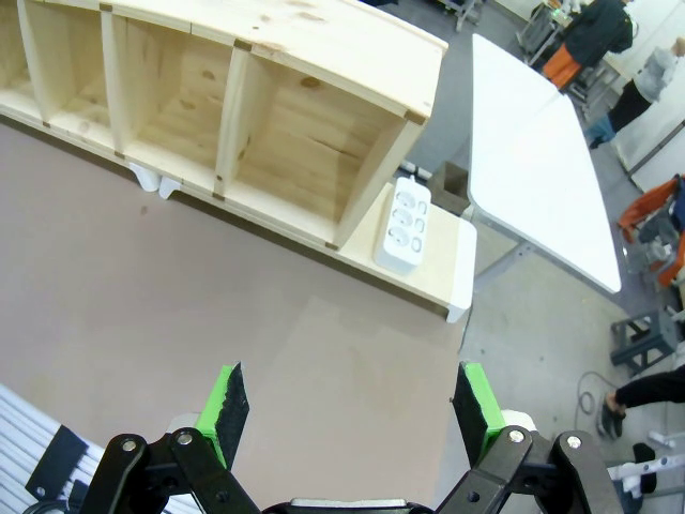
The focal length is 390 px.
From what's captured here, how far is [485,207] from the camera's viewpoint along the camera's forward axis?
0.89 meters

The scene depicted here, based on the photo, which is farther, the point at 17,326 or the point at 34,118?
the point at 34,118

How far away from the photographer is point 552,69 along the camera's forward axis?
10.484ft

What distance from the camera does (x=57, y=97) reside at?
0.50 m

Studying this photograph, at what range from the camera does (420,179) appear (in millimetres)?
2272

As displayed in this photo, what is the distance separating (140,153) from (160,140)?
41 mm

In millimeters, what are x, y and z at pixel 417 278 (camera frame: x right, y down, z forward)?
(124, 21, 633)

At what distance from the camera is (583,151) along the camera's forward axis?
134.1cm

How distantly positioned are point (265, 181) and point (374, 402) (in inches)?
15.05

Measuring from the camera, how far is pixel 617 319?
2.36 meters

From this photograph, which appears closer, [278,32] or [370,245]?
[278,32]

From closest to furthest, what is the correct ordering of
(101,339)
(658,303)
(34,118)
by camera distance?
(101,339) → (34,118) → (658,303)

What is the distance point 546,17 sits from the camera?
403.2cm

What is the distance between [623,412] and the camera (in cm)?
184.5

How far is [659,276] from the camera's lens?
2738 mm

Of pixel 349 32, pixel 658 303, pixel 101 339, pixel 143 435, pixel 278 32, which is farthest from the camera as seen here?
pixel 658 303

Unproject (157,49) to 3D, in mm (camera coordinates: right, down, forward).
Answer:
(-277, -323, 467)

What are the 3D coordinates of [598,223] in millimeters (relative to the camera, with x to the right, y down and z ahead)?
(862, -145, 1102)

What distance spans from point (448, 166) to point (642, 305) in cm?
228.6

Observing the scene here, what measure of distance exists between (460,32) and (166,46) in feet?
14.78

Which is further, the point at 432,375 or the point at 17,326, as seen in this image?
the point at 432,375

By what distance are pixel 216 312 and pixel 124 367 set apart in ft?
0.53

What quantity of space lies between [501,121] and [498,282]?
1139 millimetres
